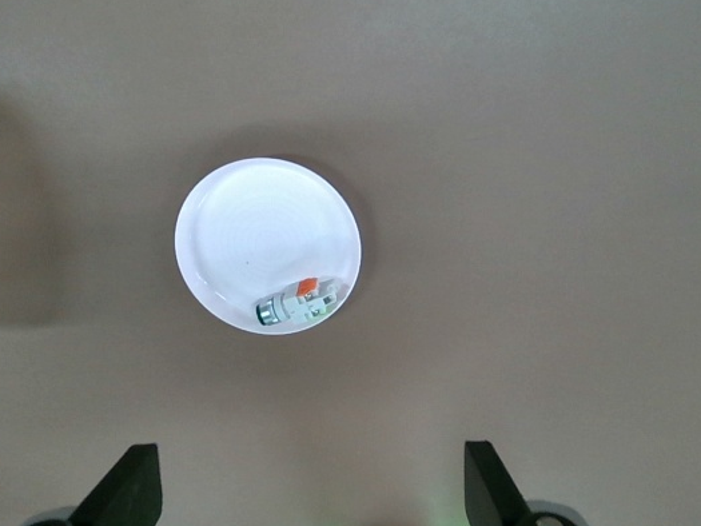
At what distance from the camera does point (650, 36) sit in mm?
440

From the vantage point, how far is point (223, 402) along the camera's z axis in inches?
23.54

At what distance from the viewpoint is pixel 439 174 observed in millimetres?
491

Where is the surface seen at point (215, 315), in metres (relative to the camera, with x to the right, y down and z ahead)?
(-0.146, 0.057, 0.557)

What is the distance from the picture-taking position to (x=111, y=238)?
0.530m

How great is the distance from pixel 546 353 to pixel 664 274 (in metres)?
0.140

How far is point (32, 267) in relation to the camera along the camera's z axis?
546mm

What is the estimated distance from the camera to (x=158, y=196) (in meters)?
0.512

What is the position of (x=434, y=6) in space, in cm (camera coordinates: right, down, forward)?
(7.2, -22.0, 43.9)

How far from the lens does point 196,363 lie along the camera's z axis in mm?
580

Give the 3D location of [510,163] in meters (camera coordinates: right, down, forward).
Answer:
(0.150, -0.093, 0.485)

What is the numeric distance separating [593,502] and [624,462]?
6.8 cm

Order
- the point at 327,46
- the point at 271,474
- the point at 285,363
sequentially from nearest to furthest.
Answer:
the point at 327,46 < the point at 285,363 < the point at 271,474

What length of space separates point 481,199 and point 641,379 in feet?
0.907

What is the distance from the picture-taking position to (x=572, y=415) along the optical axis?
583 millimetres

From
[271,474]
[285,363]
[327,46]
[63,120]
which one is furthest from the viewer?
[271,474]

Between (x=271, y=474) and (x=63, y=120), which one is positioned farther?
(x=271, y=474)

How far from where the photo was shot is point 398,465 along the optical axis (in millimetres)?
620

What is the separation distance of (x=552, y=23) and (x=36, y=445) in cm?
73.7

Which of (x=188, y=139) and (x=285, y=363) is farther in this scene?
(x=285, y=363)

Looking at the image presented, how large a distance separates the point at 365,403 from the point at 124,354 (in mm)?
278

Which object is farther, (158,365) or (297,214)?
(158,365)

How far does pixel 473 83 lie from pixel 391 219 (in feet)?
0.476
